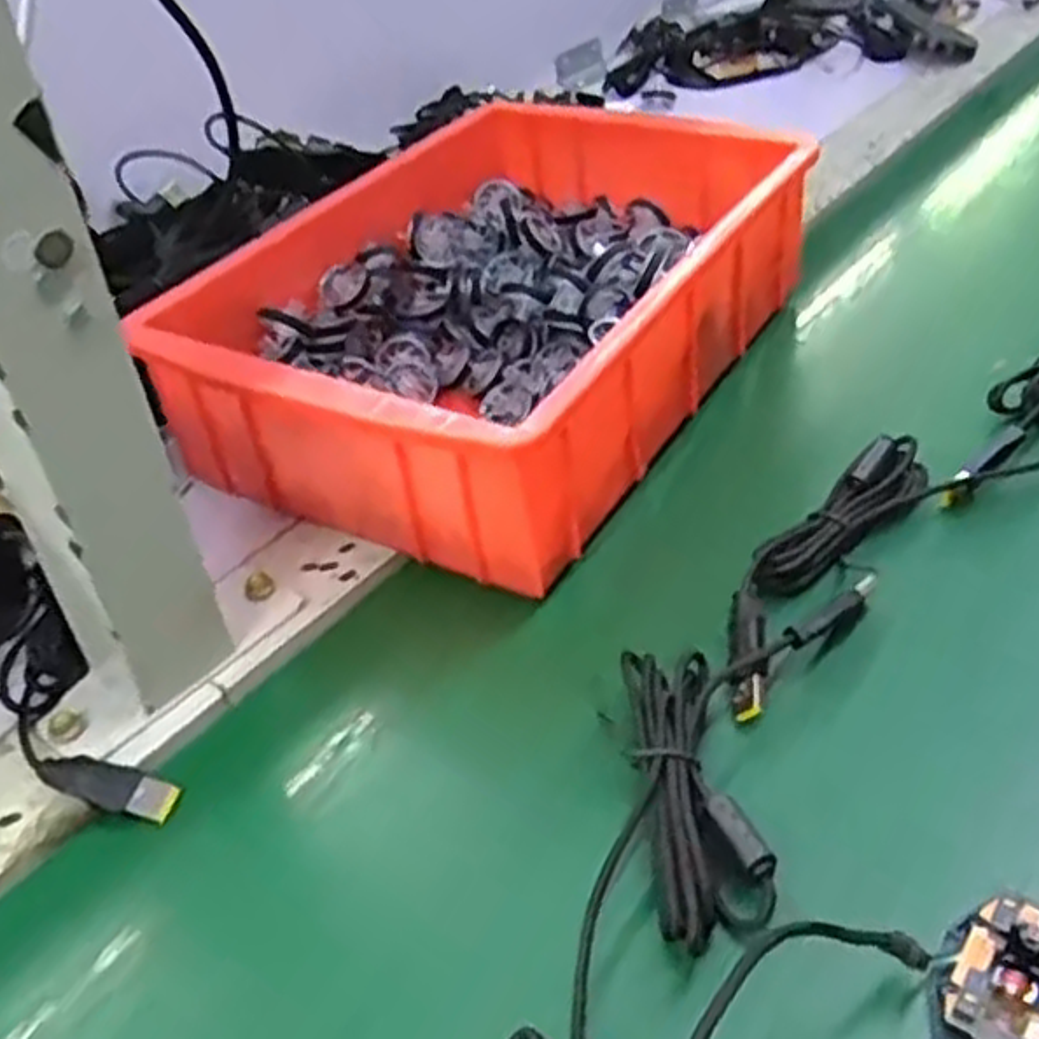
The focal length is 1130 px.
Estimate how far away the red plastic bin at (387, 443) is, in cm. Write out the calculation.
Endpoints: (227, 492), (811, 138)
Real span: about 32.4 cm
Span in pixels = sqrt((811 - 227)^2 + (492 - 138)^2) = 683 px
Distance from the camera = focal length * real span / span in pixels = 1130 * 32.4 / 683 = 53.6 cm
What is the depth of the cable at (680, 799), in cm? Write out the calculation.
Endpoints: (647, 653), (697, 957)
Real span: about 9.6 cm
Span in pixels = sqrt((697 - 647)^2 + (957 - 653)^2) = 308 px
Distance from the camera = focal length * real span / span in pixels = 1130 * 9.6 / 308 = 35.2 cm
